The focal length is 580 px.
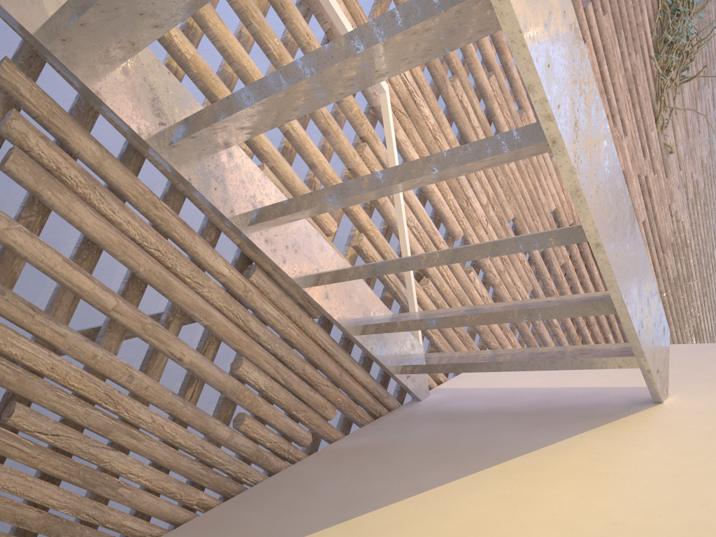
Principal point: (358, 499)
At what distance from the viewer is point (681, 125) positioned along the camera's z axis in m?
3.04

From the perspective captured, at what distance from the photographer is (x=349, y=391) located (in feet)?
3.99

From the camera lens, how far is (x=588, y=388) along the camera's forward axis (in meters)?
1.20

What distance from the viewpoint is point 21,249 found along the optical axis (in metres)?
0.71

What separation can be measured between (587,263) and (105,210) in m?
1.99

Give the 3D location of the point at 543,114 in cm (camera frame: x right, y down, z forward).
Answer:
(18, -38, 57)

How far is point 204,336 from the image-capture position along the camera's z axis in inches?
39.4

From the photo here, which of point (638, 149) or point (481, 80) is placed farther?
point (638, 149)

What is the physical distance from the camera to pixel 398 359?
127 cm

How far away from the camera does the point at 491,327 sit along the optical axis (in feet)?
5.48

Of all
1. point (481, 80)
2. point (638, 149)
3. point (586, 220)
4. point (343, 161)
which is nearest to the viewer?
point (586, 220)

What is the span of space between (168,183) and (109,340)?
284mm

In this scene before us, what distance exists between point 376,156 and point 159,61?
1.77 feet

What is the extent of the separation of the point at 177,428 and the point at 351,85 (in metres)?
0.52

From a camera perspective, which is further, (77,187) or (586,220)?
(77,187)

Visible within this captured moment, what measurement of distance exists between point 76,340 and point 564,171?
2.06ft

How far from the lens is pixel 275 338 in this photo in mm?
1029

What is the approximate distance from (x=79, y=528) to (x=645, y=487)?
2.49ft

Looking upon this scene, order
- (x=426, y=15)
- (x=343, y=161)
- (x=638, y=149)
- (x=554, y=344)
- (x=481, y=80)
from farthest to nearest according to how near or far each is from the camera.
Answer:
1. (x=638, y=149)
2. (x=554, y=344)
3. (x=481, y=80)
4. (x=343, y=161)
5. (x=426, y=15)

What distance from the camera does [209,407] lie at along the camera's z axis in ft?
9.45

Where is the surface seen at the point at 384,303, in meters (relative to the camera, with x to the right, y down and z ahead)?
(0.06, -0.47, 1.37)

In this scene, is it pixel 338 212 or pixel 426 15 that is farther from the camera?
pixel 338 212

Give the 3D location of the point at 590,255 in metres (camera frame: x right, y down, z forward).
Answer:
(0.89, -0.94, 2.21)
